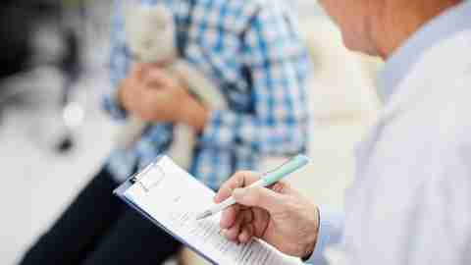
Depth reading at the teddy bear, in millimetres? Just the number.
1308
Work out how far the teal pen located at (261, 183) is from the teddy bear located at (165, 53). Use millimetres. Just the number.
429
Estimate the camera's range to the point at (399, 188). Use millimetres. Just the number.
738
